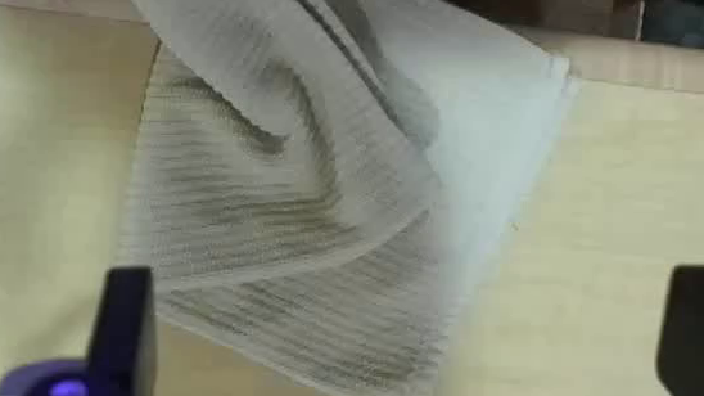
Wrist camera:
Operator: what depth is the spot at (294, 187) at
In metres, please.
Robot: It's roughly 0.483 m from the lens.
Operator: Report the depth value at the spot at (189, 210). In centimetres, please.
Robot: Looks like 47.2 cm.
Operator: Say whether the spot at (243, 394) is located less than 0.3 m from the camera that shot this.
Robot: Nope.
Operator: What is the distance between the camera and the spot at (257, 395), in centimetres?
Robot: It's about 50.6 cm away.
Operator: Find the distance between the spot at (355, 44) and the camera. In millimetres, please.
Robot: 477 mm.
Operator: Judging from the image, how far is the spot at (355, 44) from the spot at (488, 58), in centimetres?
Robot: roughly 7.4 cm
